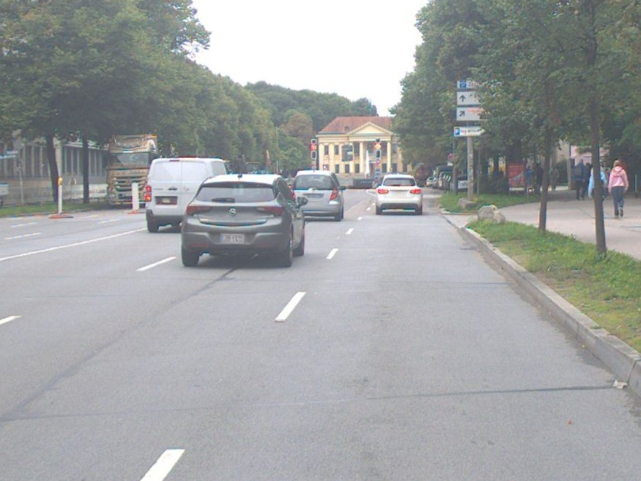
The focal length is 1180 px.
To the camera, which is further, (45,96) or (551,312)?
(45,96)

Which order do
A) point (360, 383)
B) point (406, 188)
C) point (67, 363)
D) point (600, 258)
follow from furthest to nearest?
1. point (406, 188)
2. point (600, 258)
3. point (67, 363)
4. point (360, 383)

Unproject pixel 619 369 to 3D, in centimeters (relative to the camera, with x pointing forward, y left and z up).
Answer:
(905, -231, -95)

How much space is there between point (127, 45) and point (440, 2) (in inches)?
647

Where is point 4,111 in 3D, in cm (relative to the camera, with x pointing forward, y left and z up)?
(5980, 1554, 608)

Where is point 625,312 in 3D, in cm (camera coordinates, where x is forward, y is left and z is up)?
(1118, -292, -66)

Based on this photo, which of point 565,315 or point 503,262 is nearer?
point 565,315

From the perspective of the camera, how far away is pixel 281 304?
13402 millimetres

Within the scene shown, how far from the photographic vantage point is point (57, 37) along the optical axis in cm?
6184

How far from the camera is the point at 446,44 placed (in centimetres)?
5529

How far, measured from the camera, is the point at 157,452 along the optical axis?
6.53 meters

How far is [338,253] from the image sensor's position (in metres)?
21.5

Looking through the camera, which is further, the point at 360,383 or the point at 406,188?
the point at 406,188

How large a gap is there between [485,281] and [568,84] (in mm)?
2815

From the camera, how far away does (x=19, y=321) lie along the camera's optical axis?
1213cm

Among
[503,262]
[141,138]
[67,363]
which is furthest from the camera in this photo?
[141,138]

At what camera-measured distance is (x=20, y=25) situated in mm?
60349

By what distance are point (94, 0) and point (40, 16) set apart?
4514mm

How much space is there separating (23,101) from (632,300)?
52.0 metres

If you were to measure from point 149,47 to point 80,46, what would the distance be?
15.6 metres

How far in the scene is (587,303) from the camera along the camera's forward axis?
12.0 m

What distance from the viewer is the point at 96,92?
65497 mm

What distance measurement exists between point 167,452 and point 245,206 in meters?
12.1
